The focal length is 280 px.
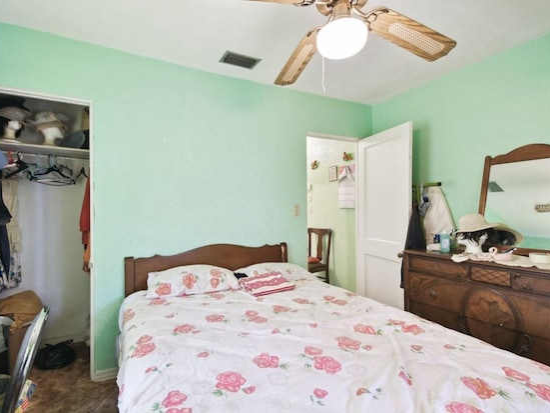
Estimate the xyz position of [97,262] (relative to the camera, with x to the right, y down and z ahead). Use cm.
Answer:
(-135, 42, 210)

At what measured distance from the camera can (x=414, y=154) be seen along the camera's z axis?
118 inches

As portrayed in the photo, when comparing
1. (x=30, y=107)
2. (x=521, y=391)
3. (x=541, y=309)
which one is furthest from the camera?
(x=30, y=107)

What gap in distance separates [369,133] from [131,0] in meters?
2.70

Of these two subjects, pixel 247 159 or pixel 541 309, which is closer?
pixel 541 309

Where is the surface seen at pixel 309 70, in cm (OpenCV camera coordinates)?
(31, -121, 254)

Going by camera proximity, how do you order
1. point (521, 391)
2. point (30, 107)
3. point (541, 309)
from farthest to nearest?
point (30, 107) → point (541, 309) → point (521, 391)

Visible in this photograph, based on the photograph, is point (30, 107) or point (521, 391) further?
point (30, 107)

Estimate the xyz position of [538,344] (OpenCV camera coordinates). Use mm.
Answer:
(1597, 837, 1776)

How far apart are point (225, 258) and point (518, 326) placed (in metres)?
2.13

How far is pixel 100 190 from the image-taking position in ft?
6.89

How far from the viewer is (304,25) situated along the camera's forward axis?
1.90m

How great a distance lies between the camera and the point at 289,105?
2.91 metres

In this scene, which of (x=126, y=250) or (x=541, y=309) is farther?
(x=126, y=250)

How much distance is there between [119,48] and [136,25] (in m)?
0.39

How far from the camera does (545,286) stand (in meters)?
1.75

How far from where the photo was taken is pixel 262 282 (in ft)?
7.28

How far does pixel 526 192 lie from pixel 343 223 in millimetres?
2068

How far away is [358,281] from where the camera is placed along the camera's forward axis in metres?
3.35

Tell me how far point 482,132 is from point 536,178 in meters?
0.54

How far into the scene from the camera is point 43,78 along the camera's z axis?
194cm

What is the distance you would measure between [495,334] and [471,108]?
180 centimetres

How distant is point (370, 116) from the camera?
3.46 m
